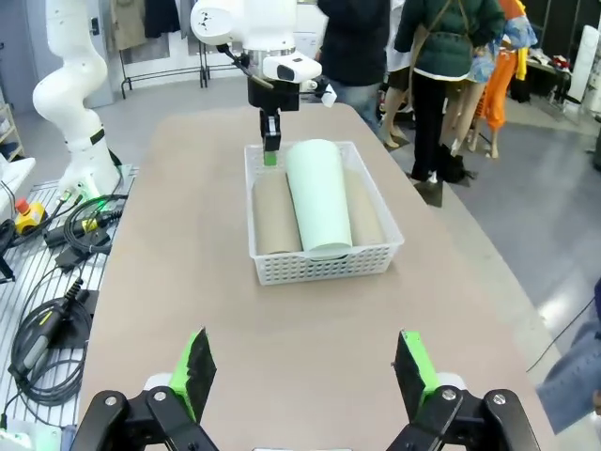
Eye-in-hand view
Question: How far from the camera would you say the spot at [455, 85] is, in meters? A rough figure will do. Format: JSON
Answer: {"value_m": 1.85}

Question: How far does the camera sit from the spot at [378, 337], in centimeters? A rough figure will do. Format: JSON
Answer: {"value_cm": 43}

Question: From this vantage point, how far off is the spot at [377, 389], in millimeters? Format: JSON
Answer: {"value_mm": 377}

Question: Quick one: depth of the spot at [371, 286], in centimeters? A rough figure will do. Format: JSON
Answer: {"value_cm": 49}

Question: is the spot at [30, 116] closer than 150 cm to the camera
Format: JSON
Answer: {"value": false}

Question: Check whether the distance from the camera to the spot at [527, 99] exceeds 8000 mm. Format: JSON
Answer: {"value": false}

